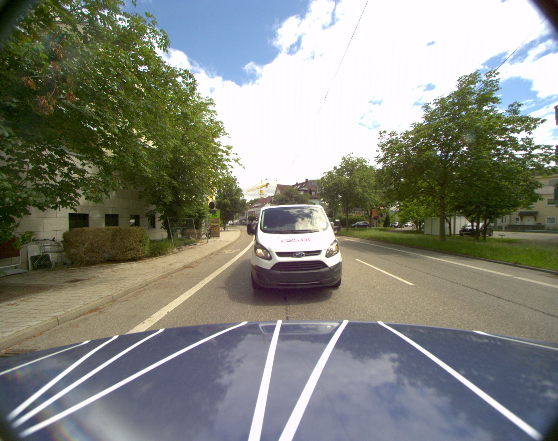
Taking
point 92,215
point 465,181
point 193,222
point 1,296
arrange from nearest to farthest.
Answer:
1. point 1,296
2. point 92,215
3. point 465,181
4. point 193,222

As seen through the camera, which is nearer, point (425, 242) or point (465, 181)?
point (465, 181)

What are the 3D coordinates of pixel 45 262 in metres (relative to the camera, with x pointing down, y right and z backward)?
(1.43, -8.39, -7.00)

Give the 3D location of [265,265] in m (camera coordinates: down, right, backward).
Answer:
(0.84, -0.28, -3.84)

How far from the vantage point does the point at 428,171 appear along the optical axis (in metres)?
9.88

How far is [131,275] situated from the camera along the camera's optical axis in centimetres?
664

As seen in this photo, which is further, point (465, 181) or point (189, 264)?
point (465, 181)

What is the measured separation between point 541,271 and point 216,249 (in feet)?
44.9

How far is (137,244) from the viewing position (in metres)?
8.05

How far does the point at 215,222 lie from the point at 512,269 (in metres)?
20.4

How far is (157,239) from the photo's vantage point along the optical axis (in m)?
13.5

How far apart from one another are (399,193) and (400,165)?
11.6 ft

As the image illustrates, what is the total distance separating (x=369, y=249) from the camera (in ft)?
36.1

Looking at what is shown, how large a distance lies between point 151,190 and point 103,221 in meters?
2.55

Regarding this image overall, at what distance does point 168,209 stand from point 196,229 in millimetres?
6003

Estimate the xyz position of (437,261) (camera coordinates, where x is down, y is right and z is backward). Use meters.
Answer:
(1.58, 6.32, -7.89)

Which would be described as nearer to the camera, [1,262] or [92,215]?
[1,262]

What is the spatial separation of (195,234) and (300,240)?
12013mm

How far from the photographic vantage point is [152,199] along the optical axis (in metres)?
10.5

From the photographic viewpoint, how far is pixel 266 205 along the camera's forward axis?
2922 inches

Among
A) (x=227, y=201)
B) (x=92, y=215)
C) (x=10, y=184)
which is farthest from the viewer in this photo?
(x=227, y=201)

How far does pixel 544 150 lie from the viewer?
8.55 meters

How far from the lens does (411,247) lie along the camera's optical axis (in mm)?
11532
